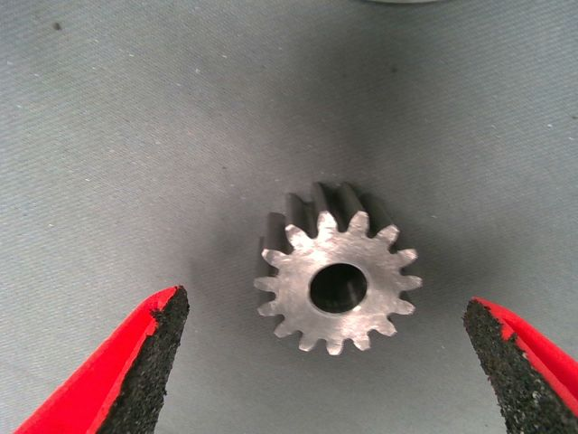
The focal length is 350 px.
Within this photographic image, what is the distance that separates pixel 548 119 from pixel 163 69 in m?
0.105

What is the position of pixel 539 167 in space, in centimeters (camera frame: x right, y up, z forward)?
(7.1, 1.5, 10.1)

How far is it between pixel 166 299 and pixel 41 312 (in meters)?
0.057

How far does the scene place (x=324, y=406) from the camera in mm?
133

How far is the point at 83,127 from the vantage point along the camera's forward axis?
93 mm

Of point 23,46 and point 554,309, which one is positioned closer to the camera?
point 23,46

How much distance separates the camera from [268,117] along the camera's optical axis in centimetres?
9.4

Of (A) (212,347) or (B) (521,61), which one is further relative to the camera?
(A) (212,347)

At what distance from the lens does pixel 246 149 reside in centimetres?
9.7

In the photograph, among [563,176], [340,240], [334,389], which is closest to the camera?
[340,240]

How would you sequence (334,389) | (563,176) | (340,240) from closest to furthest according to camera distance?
(340,240) → (563,176) → (334,389)

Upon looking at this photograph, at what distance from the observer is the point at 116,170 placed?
9.8 cm

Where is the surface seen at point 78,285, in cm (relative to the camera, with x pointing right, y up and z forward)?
(-6.9, -2.1, 11.1)

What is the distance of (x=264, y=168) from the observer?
0.099 metres

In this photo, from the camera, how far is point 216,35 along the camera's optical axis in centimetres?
8.6

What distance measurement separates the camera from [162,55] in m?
0.087

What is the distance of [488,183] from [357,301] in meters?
0.053

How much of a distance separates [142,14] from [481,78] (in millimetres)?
88

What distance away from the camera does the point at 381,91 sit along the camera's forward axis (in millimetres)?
93

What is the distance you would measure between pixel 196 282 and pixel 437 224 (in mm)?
77

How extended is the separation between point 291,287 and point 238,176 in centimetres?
3.5

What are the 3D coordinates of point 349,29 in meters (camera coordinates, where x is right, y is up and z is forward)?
(0.013, 0.048, 0.087)
